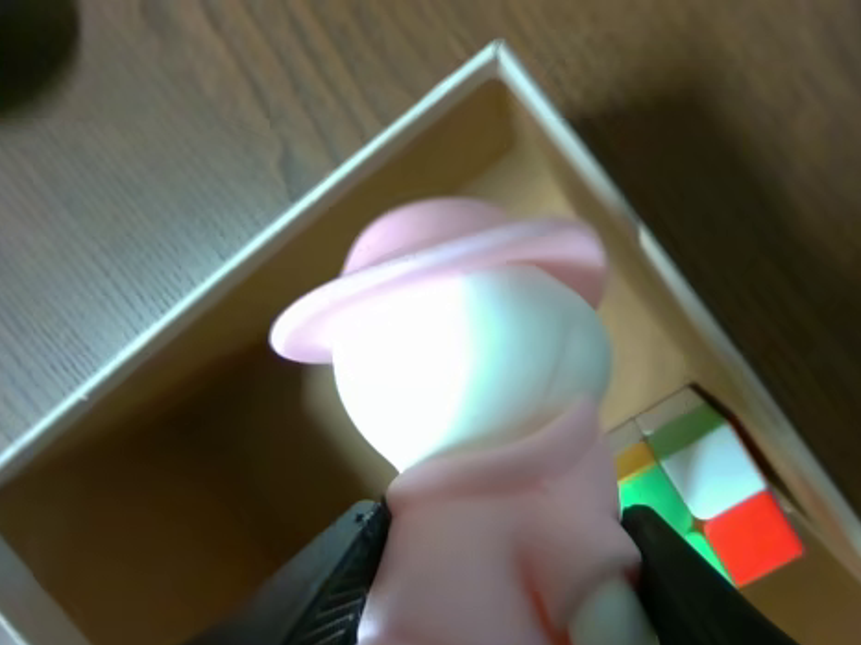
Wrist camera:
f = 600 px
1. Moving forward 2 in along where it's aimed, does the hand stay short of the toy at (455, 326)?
no
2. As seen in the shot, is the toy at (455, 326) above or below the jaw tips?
above
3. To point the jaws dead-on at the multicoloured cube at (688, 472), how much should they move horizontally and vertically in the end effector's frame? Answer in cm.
right by 5.9 cm and down by 4.8 cm
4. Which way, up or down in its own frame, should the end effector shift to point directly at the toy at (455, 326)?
up
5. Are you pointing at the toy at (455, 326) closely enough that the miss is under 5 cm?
yes
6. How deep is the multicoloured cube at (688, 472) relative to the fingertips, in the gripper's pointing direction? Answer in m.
approximately 0.082 m
